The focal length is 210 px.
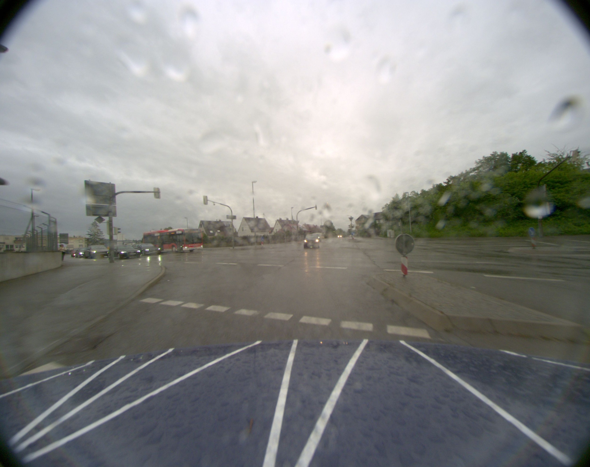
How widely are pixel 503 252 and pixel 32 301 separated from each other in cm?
2126

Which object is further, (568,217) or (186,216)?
(186,216)

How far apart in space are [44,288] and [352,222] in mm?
34132

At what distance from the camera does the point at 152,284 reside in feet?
23.2

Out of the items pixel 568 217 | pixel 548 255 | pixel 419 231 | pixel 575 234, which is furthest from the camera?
pixel 419 231

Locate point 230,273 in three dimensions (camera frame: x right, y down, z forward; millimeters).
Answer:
(-2946, 1666, 9315)

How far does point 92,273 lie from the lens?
31.6 feet

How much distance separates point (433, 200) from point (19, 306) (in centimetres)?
4474

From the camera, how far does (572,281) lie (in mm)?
6046

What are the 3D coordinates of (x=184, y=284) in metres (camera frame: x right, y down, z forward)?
(-4.00, 1.74, 7.44)

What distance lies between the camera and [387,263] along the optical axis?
34.8 feet

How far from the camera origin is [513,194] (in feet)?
87.6

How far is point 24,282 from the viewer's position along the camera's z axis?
789 centimetres

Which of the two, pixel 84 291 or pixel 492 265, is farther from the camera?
pixel 492 265

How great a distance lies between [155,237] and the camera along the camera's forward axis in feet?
103

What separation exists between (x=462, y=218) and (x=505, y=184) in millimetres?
6512

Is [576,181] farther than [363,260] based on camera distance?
Yes

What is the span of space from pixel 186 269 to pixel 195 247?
17034 mm

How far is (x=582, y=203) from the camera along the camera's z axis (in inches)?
892

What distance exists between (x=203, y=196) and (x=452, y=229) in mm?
34967

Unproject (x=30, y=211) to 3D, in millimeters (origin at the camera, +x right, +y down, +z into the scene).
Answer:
(-12191, -1123, 9502)

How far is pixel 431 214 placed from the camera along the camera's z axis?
35759 millimetres

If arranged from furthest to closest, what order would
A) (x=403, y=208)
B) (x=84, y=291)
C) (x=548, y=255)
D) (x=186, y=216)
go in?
(x=186, y=216) > (x=403, y=208) > (x=548, y=255) > (x=84, y=291)
